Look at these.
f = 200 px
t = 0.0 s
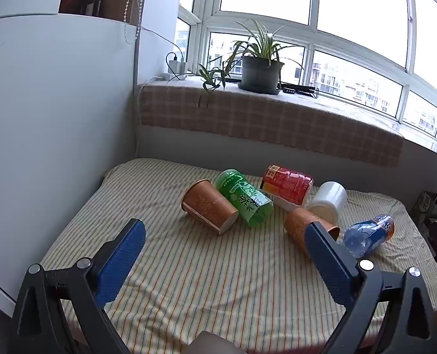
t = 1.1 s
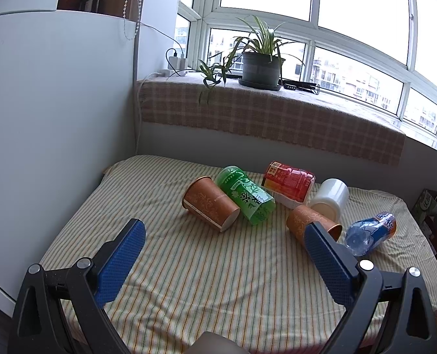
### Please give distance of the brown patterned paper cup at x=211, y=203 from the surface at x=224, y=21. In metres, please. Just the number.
1.15

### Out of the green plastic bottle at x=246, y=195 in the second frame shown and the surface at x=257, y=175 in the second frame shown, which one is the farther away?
surface at x=257, y=175 in the second frame shown

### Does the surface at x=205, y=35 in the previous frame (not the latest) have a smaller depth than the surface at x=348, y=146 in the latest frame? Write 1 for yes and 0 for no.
0

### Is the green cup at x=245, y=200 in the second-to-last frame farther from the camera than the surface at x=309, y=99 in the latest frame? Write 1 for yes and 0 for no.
0

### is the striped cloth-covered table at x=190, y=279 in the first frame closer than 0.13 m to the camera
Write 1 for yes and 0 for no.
0

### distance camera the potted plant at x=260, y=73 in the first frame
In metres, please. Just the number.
0.55

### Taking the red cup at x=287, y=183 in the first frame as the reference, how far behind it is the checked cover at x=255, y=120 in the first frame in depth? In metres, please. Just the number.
0.17

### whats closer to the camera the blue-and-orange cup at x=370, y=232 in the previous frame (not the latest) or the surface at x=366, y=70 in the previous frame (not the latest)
blue-and-orange cup at x=370, y=232 in the previous frame (not the latest)

